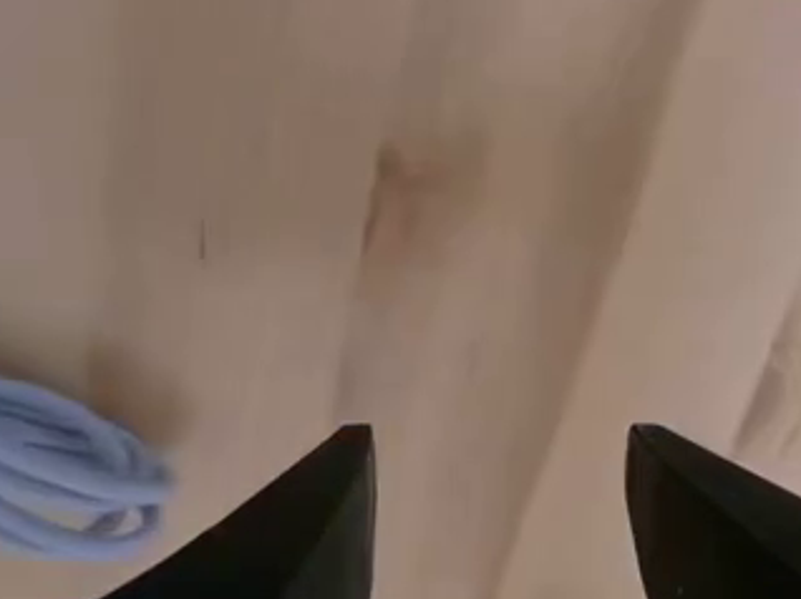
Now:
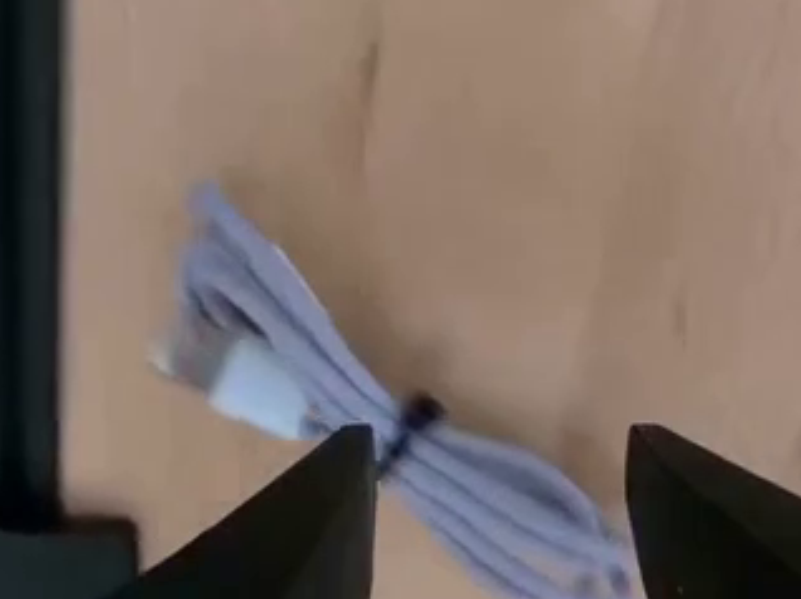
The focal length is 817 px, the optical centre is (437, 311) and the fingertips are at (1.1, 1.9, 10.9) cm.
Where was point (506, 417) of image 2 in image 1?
[10, 344]
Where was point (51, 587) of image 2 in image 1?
out of view
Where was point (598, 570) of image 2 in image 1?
[119, 509]
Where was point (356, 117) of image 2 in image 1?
out of view
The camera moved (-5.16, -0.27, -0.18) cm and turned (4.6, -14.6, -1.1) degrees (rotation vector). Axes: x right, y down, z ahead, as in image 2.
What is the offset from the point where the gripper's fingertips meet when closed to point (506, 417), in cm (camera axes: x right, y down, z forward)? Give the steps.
Same point in image 1: (10, 344)
Lens distortion: small
Corrected for the turn = (10, 344) rotated by (-4.6, 14.6, 1.1) degrees = (246, 399)
Shift in x = 246 − 506 = -260 px
Pixels from centre = 246 − 437 = -191 px
Depth = (focal length × move right − pixels from centre × move ahead) ÷ shift = (817 × (-5.16) − (-191) × (-0.18)) ÷ (-260) = (-4215.72 − 34.38) ÷ (-260) = -4250.1 ÷ (-260) = 16.3 cm
Right of the camera = (x − centre x) × depth ÷ focal length = (506 − 437) × 16.3 ÷ 817 = 1.4 cm
Down from the camera = (y − centre y) × depth ÷ focal length = (417 − 311) × 16.3 ÷ 817 = 2.1 cm
Offset = (right, down, depth) − fingertips = (1.4, 2.1, 16.3) − (1.1, 1.9, 10.9) = (0.3, 0.2, 5.4) cm
Between the fingers? no
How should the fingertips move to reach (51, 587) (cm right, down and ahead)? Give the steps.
Same point in image 1: out of view, so can't triangulate
Depth by eye ≈ 18.1 cm
Right of the camera = (x − centre x) × depth ÷ focal length = (51 − 437) × 18.1 ÷ 817 = -8.6 cm
Down from the camera = (y − centre y) × depth ÷ focal length = (587 − 311) × 18.1 ÷ 817 = 6.1 cm
Offset = (right, down, depth) − fingertips = (-8.6, 6.1, 18.1) − (1.1, 1.9, 10.9) = (-9.7, 4.2, 7.2) cm
Between the fingers? no
